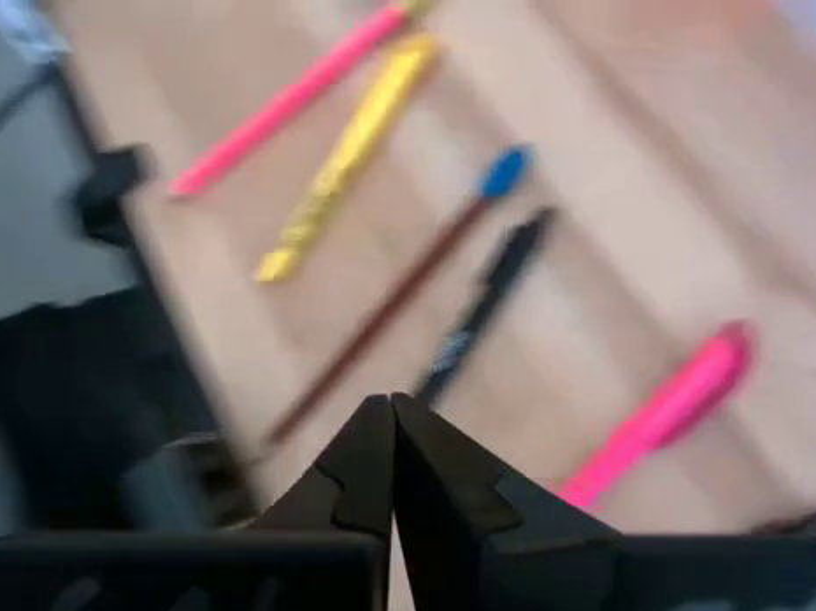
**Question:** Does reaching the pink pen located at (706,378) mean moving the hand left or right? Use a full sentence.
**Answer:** With respect to the fingers, the pink pen located at (706,378) is located on the right.

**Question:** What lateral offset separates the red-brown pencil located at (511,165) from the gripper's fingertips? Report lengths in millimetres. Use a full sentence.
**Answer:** For the fingers to line up with the red-brown pencil located at (511,165), the hand should shift 61 mm right.

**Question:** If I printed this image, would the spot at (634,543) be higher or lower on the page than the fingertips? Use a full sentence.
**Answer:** The spot at (634,543) is lower in the image.

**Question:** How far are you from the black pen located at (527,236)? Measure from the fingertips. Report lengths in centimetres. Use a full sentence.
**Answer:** The distance separating the black pen located at (527,236) from the fingertips is 14.2 cm.

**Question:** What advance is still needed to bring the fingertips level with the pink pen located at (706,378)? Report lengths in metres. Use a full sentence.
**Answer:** The approach-axis offset between the TCP and the pink pen located at (706,378) is 0.076 m.

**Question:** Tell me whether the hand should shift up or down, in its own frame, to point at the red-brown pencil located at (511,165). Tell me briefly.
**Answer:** Move the gripper up.

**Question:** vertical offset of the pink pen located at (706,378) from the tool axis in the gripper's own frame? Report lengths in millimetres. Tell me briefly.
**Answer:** The gripper should go 30 mm down.

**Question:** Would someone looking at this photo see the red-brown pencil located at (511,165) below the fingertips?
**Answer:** Nope.

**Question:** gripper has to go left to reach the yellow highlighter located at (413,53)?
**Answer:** nope

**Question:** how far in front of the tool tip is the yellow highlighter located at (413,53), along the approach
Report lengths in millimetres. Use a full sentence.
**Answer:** The fingertips would come level with the yellow highlighter located at (413,53) after a forward move of 185 mm.

